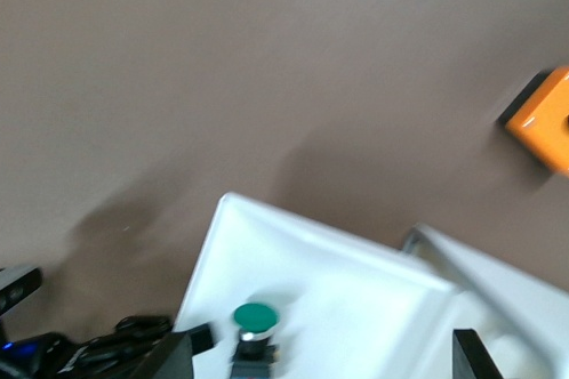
How far sideways must you move the gripper to be aligned with the orange box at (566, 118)?
[a] right: 21 centimetres
[b] left: 21 centimetres
a
In the photo, does the green button appear to the left of the hand?
[a] No
[b] Yes
b
Give me the depth of the green button.
[a] 73 centimetres
[b] 144 centimetres
[c] 283 centimetres
[d] 37 centimetres
d
Would you say the end effector should go up or down, in its camera view, to point directly at the orange box?
[a] down
[b] up
b
From the fingertips, how far forward (along the gripper axis) is the orange box?
[a] 46 centimetres
[b] 25 centimetres
[c] 82 centimetres
b
